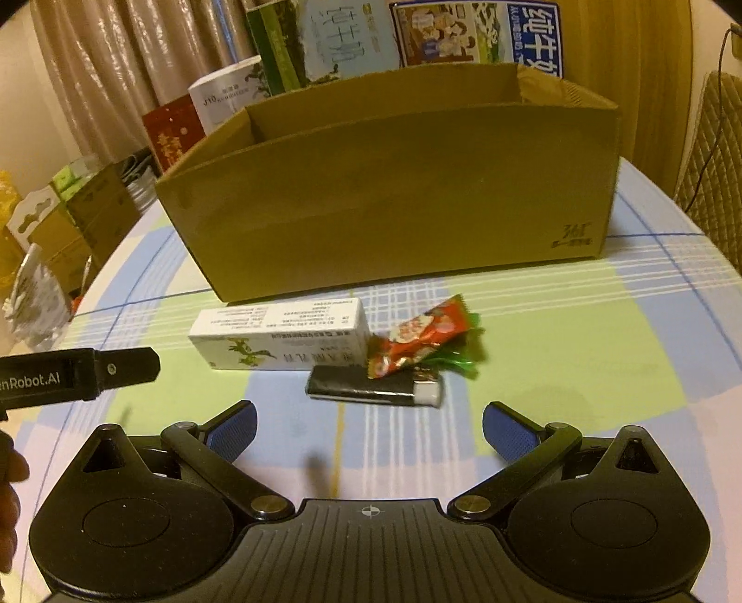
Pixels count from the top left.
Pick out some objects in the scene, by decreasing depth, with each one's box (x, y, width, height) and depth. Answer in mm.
white box: [188, 56, 82, 79]; 434 mm
white box: [189, 298, 181, 72]; 208 mm
open cardboard box: [157, 64, 463, 238]; 201 mm
red candy: [368, 295, 105, 83]; 201 mm
black lighter: [305, 366, 136, 41]; 196 mm

